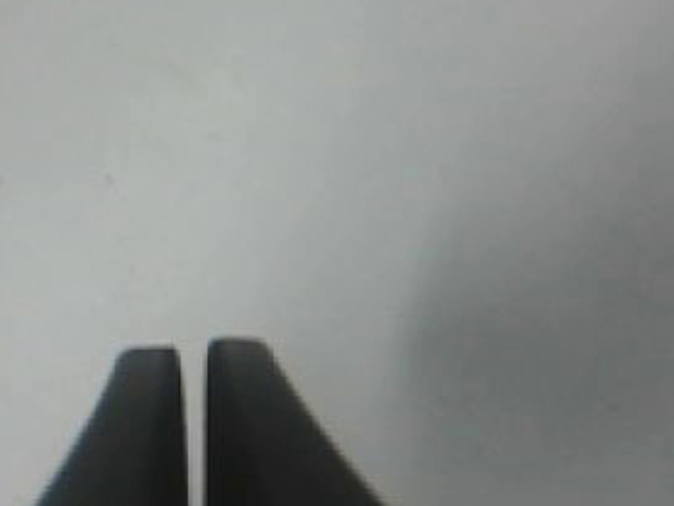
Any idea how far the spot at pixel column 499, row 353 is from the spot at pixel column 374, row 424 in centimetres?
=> 2.1 centimetres
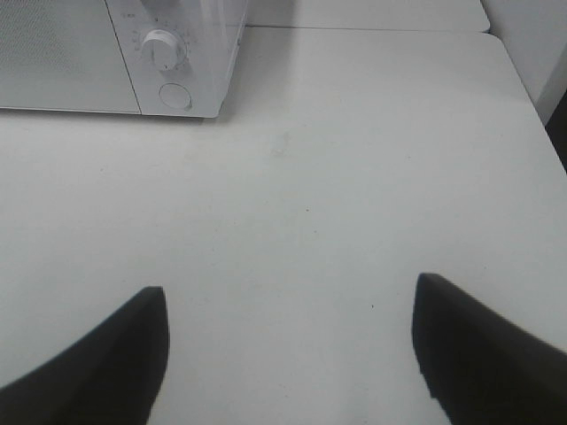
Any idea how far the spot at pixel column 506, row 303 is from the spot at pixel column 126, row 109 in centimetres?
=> 43.9 centimetres
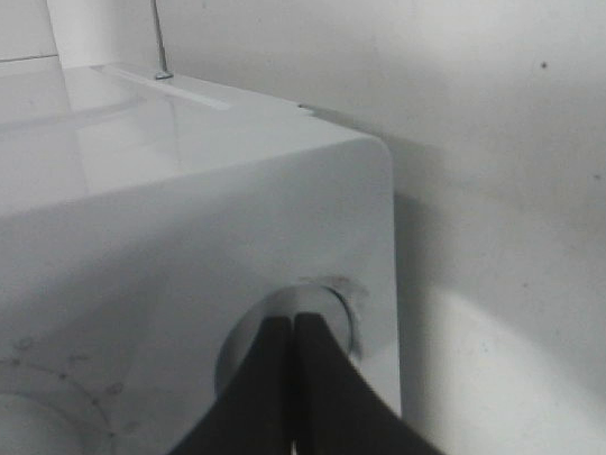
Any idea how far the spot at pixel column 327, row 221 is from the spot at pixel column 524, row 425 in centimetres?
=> 6.3 centimetres
